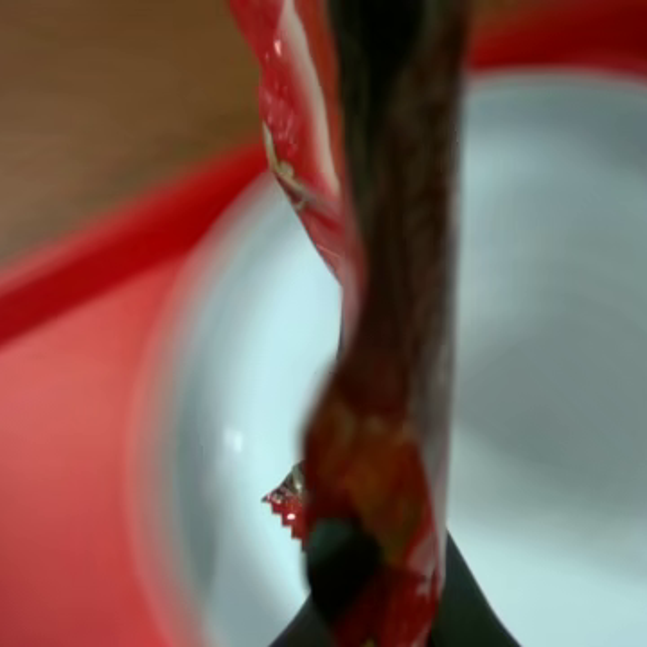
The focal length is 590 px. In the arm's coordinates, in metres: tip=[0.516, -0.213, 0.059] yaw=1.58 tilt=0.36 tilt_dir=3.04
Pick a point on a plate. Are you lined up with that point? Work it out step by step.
Plate: at (637, 362)
Where the gripper would land: (391, 432)
Offset right in the image ≈ 0.064 m
Offset up in the image ≈ 0.018 m
Image right, in the arm's axes = (cos(yaw), sin(yaw)) = (cos(1.58), sin(1.58)) = (-0.009, 1.000)
Image up, in the arm's axes = (-sin(yaw), cos(yaw)) = (-1.000, -0.009)
Move = offset right × image right + offset up × image up = 0.064 × (-0.009, 1.000) + 0.018 × (-1.000, -0.009) = (-0.019, 0.064) m
New position = tip + move = (0.516, -0.213) + (-0.019, 0.064) = (0.497, -0.149) m
Distance to move = √((-0.019)² + 0.064²) = 0.067 m
Lined up (within 0.02 m)? 0.067 ≥ 0.02, so no
